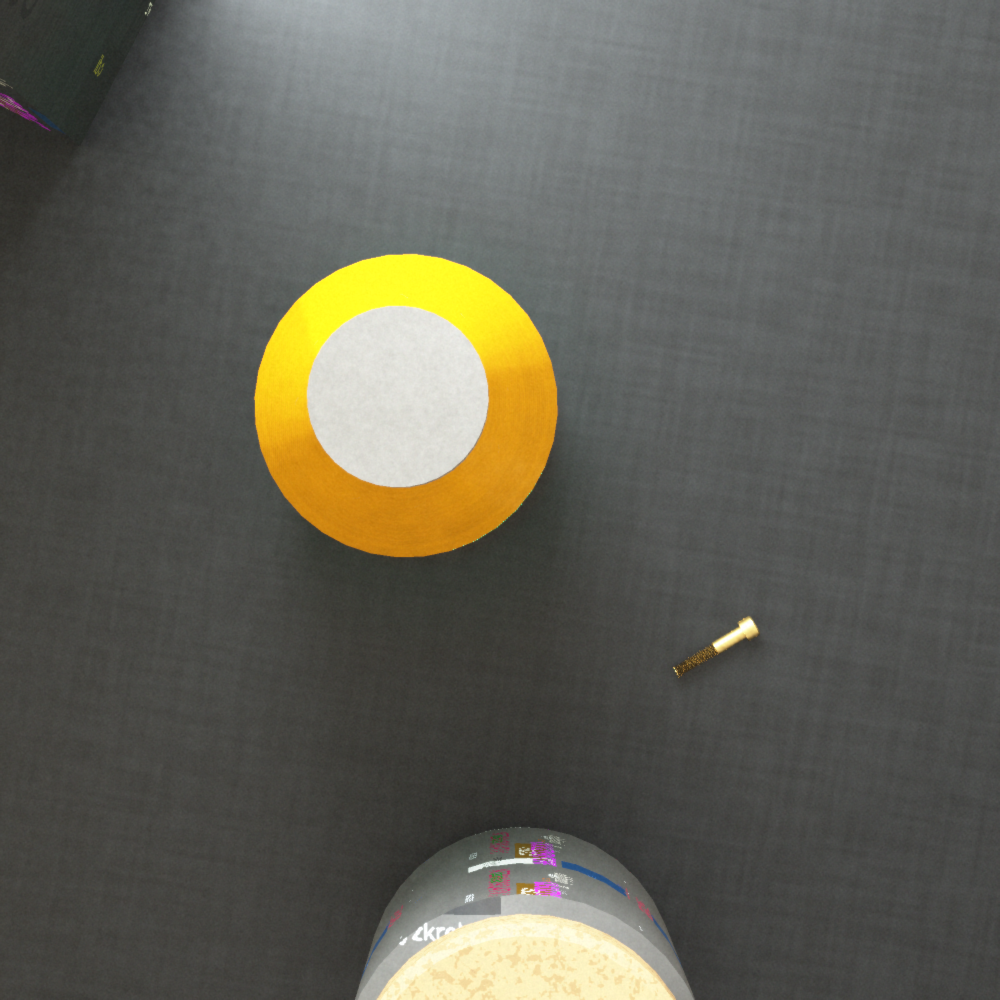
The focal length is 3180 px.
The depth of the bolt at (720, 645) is 67.1 centimeters.
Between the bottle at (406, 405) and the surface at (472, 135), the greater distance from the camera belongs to the surface at (472, 135).
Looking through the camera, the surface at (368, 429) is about 52.5 centimeters away.
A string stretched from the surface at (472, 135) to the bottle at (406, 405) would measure 16.3 centimeters.
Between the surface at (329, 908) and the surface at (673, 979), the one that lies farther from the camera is the surface at (329, 908).
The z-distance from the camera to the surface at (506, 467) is 55.8 centimeters.
